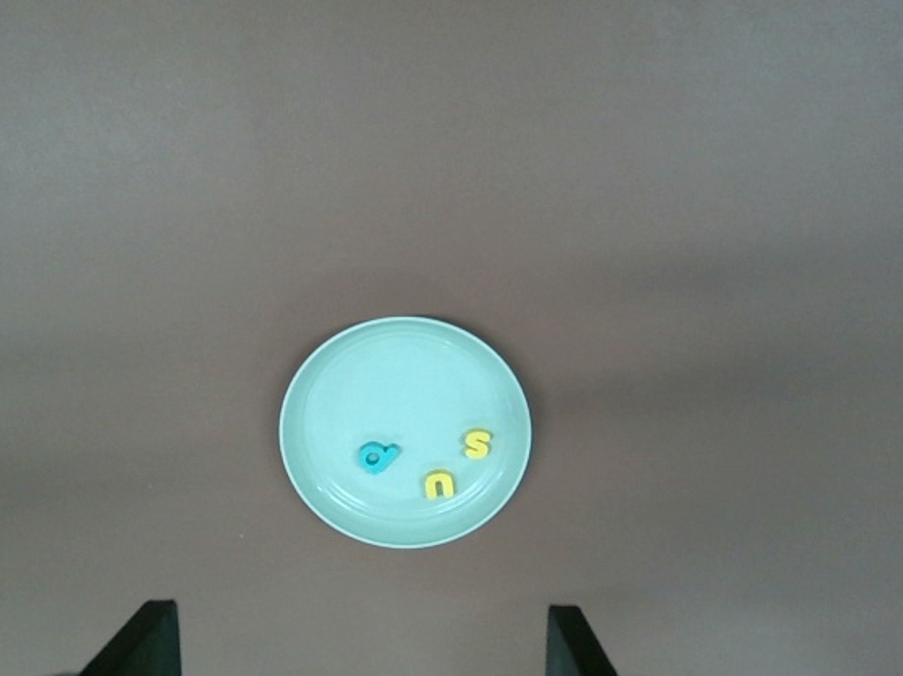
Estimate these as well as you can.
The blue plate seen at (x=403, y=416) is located 34.8 cm from the end effector's fingertips.
